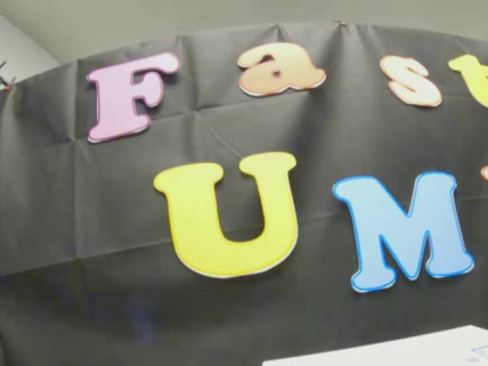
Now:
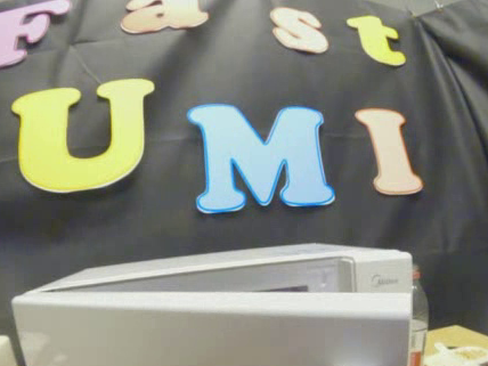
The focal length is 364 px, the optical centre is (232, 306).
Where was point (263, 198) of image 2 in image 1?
[412, 273]
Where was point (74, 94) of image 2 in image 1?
[216, 170]
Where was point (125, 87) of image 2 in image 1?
[268, 162]
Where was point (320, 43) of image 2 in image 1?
[434, 94]
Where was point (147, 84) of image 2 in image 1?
[288, 158]
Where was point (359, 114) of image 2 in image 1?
[485, 171]
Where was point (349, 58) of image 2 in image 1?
[462, 108]
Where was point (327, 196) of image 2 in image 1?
[468, 264]
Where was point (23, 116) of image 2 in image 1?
[168, 195]
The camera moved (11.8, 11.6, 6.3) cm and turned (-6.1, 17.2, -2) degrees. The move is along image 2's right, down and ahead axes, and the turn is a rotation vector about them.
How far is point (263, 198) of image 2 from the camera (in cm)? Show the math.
Same point in image 1: (412, 273)
Lens distortion: too large to triangulate
Depth ≈ 83.2 cm
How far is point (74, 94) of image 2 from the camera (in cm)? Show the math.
Same point in image 1: (216, 170)
Lens distortion: too large to triangulate
Depth ≈ 68.8 cm
